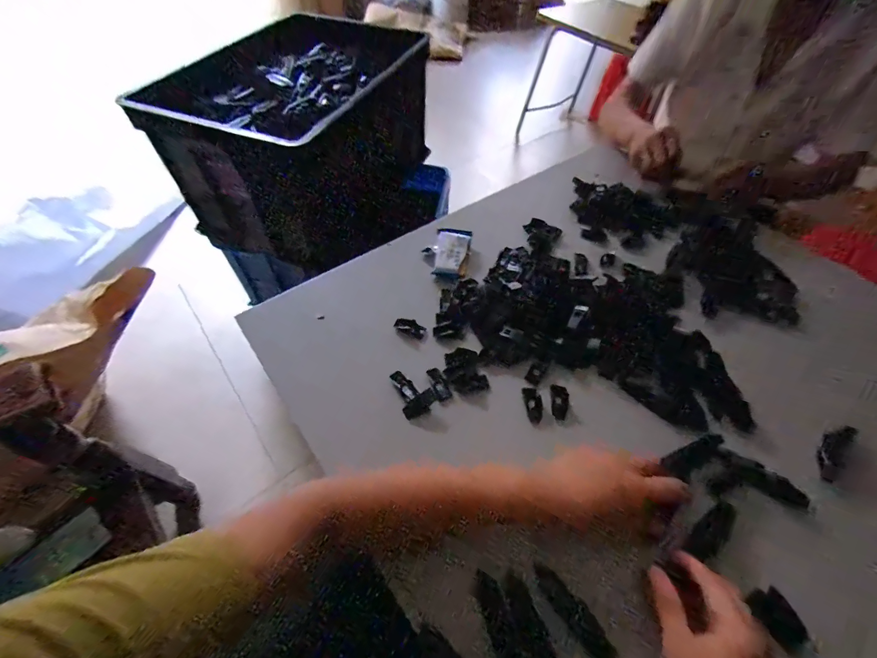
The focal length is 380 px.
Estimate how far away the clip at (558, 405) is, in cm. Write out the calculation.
Opposite edges: (558, 385), (560, 421)
Real size ≈ 4.1 cm
Apparent size = √((560 − 558)² + (421 − 385)²) = 36 px
Distance = focal length × real size / apparent size = 380 × 4.1 / 36 = 43.3 cm
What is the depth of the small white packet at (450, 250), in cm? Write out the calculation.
Opposite edges: (451, 228), (451, 277)
Real size ≈ 6.9 cm
Apparent size = 277 − 228 = 49 px
Distance = focal length × real size / apparent size = 380 × 6.9 / 49 = 53.5 cm
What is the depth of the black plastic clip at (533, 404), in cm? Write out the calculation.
Opposite edges: (529, 387), (538, 424)
Real size ≈ 4.3 cm
Apparent size = √((538 − 529)² + (424 − 387)²) = 38 px
Distance = focal length × real size / apparent size = 380 × 4.3 / 38 = 43.0 cm
